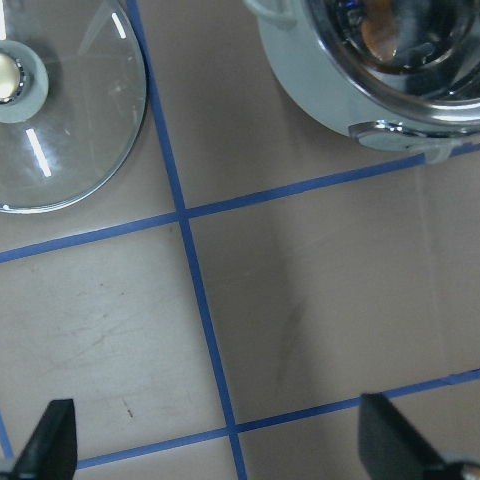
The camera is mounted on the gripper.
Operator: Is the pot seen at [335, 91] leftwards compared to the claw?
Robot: no
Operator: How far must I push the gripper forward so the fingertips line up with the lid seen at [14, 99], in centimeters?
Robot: About 23.9 centimeters, forward only.
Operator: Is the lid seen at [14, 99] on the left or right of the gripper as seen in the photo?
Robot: Left!
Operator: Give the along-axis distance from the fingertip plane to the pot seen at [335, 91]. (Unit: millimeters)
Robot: Roughly 195 millimeters ahead of the tips.
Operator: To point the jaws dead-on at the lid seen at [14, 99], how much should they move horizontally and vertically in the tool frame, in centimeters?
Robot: Move the gripper 14.8 centimeters left and 15.1 centimeters up.
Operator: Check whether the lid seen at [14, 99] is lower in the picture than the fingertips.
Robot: No.
